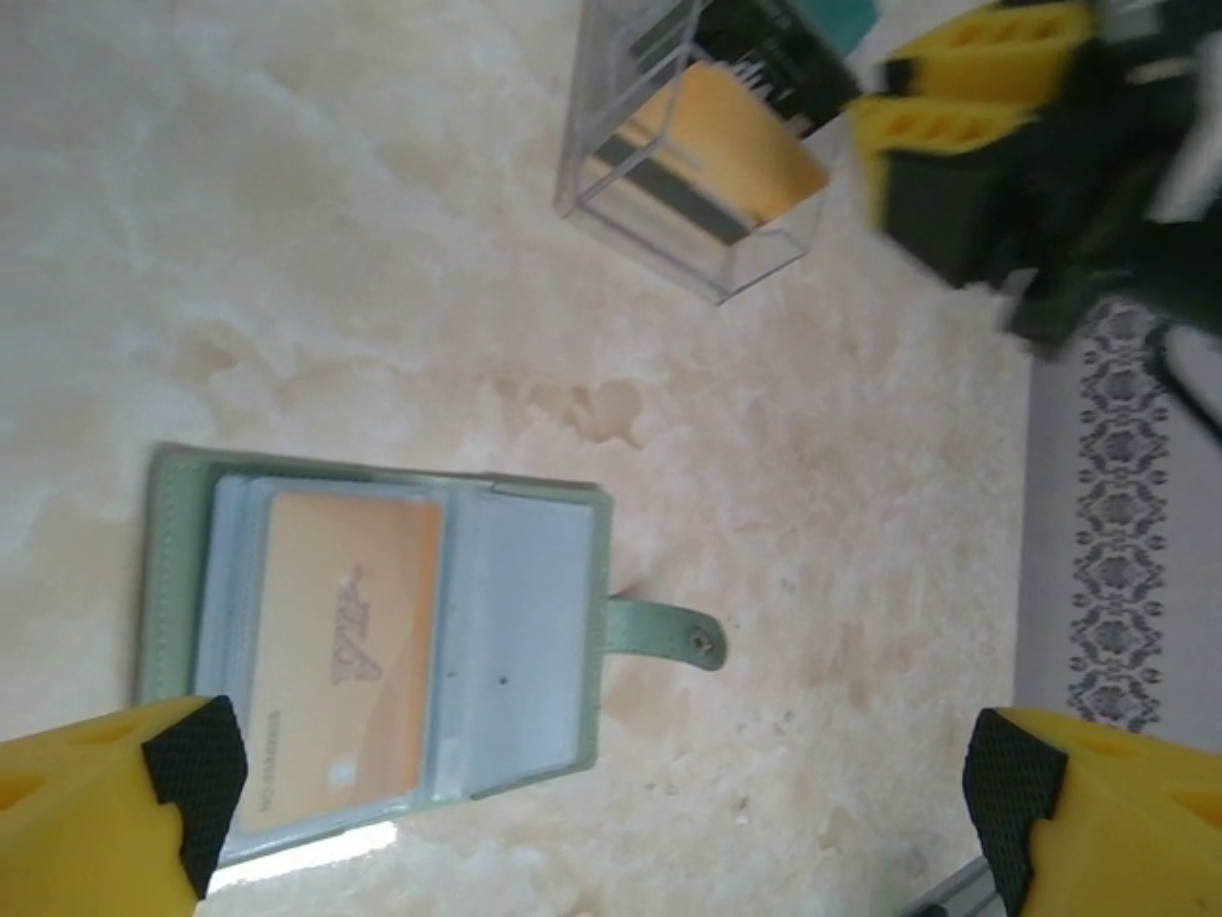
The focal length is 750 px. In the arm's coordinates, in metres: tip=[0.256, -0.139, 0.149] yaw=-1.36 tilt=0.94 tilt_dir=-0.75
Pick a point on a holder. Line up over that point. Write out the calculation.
Holder: pixel (182, 574)
Spot straight below the gripper: (200, 611)
Gap right in the image ≈ -0.003 m
Gap up in the image ≈ 0.009 m
Image right, in the arm's axes = (cos(yaw), sin(yaw)) = (cos(-1.36), sin(-1.36)) = (0.209, -0.978)
Image up, in the arm's axes = (-sin(yaw), cos(yaw)) = (0.978, 0.209)
Move = gap right · image right + gap up · image up = -0.003 · (0.209, -0.978) + 0.009 · (0.978, 0.209) = (0.008, 0.005) m
New position = tip + move = (0.256, -0.139) + (0.008, 0.005) = (0.264, -0.134) m
Length of the move = √(0.008² + 0.005²) = 0.009 m
Lined up to begin with (within 0.02 m)? 0.009 < 0.02, so yes
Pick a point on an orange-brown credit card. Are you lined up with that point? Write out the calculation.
Orange-brown credit card: pixel (344, 650)
Spot straight below the gripper: (200, 611)
Gap right in the image ≈ 0.037 m
Gap up in the image ≈ -0.015 m
Image right, in the arm's axes = (cos(yaw), sin(yaw)) = (cos(-1.36), sin(-1.36)) = (0.209, -0.978)
Image up, in the arm's axes = (-sin(yaw), cos(yaw)) = (0.978, 0.209)
Move = gap right · image right + gap up · image up = 0.037 · (0.209, -0.978) + (-0.015) · (0.978, 0.209) = (-0.007, -0.039) m
New position = tip + move = (0.256, -0.139) + (-0.007, -0.039) = (0.249, -0.178) m
Length of the move = √((-0.007)² + (-0.039)²) = 0.040 m
Lined up (within 0.02 m)? 0.040 ≥ 0.02, so no
